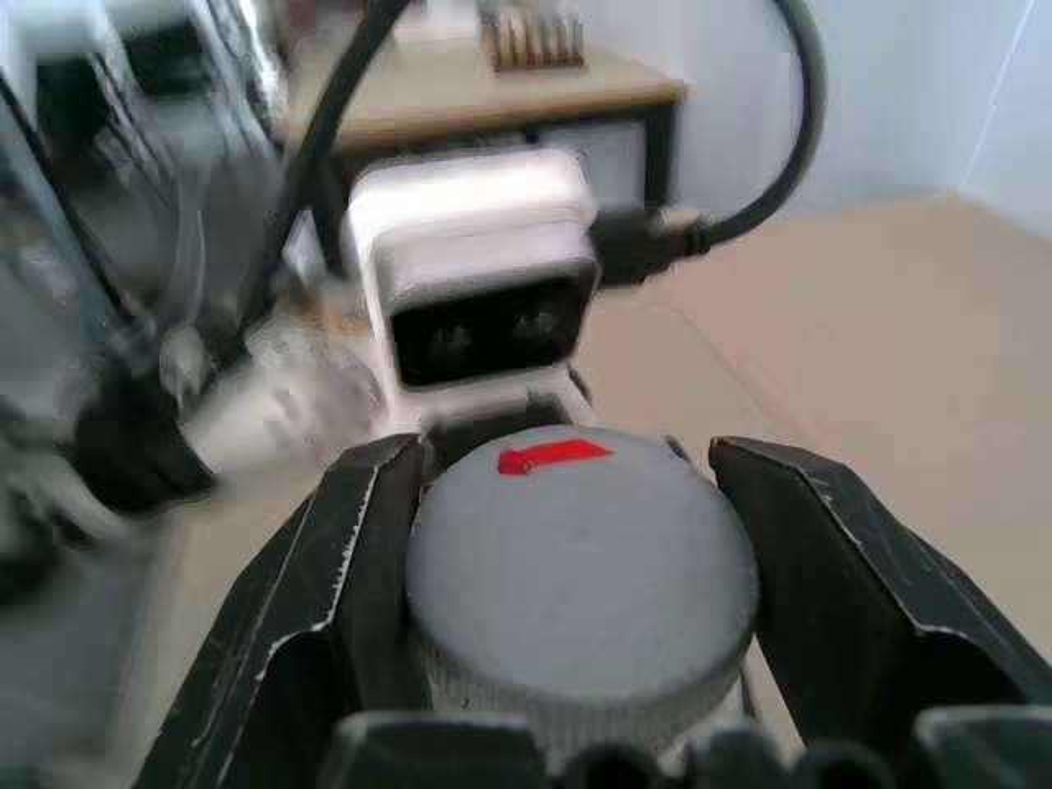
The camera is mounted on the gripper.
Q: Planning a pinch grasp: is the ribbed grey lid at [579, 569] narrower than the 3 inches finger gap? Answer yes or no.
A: yes
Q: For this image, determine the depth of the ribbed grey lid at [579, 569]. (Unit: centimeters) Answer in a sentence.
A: From where the picture was taken, the ribbed grey lid at [579, 569] is about 8.2 centimeters away.
